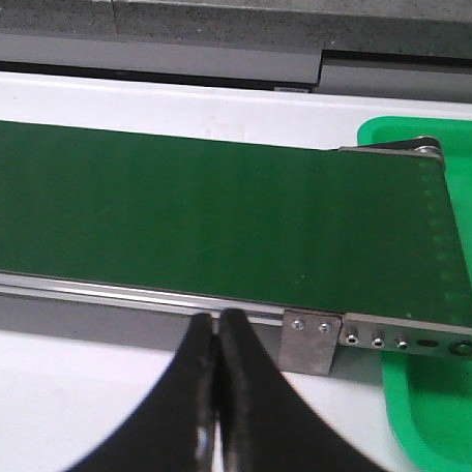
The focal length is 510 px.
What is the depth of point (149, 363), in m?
0.344
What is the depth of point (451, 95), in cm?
55.8
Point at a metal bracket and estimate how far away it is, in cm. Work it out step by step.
Position in the image: (308, 334)
Edge pixels: (281, 339), (335, 346)
Apparent span = √((335 - 281)² + (346 - 339)²) = 54 px
Actual span ≈ 3.2 cm
Depth = focal length × actual span / apparent span = 510 × 3.2 / 54 = 30.2 cm
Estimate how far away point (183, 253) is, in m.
0.322
